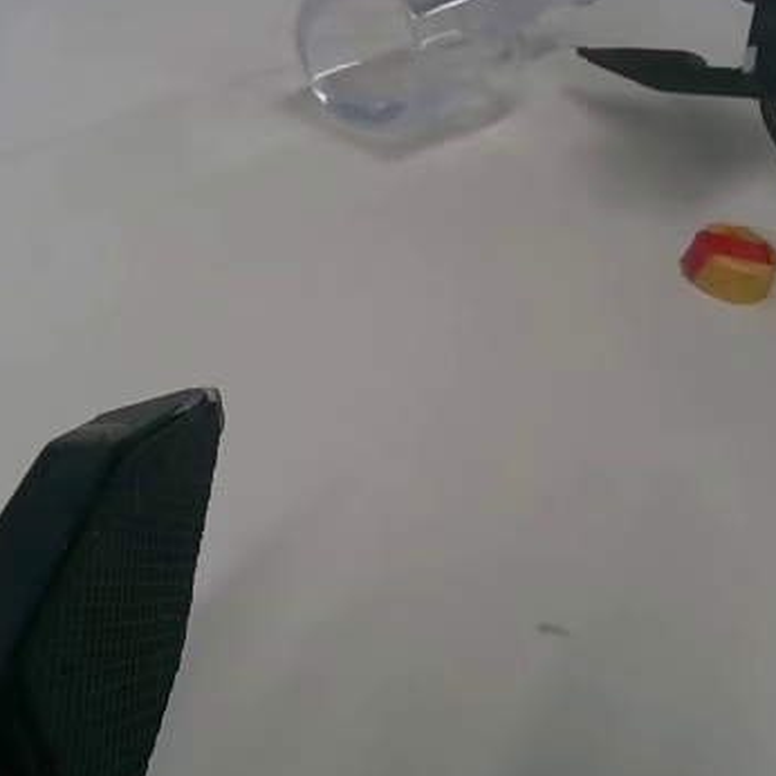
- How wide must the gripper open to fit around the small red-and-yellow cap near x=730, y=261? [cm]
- About 2.9 centimeters.
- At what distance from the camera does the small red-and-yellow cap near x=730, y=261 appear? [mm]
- About 287 millimeters.
